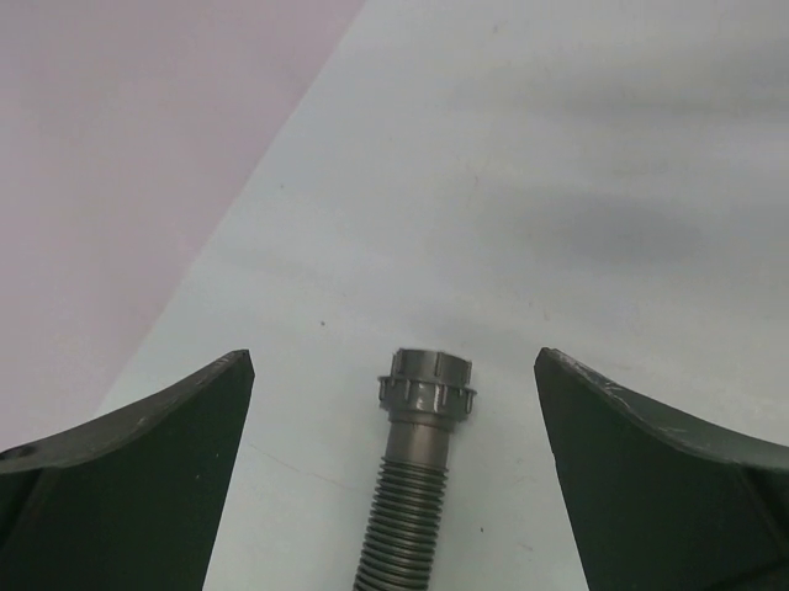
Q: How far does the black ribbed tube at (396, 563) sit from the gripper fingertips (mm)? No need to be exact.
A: 192 mm.
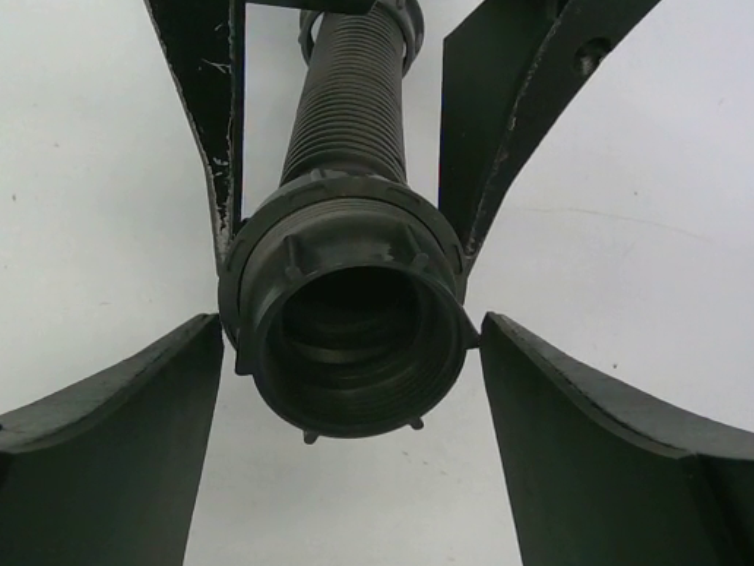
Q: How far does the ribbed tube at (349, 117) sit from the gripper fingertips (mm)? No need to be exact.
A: 82 mm.
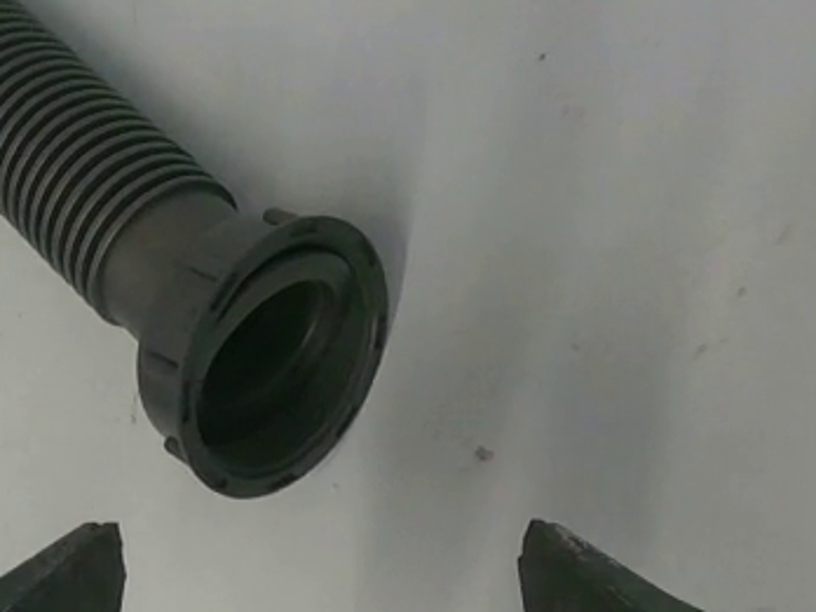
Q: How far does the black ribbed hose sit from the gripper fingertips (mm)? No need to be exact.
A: 85 mm.
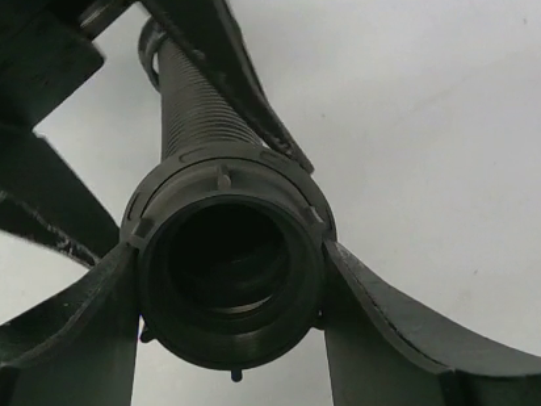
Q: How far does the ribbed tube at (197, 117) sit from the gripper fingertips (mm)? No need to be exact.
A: 73 mm.
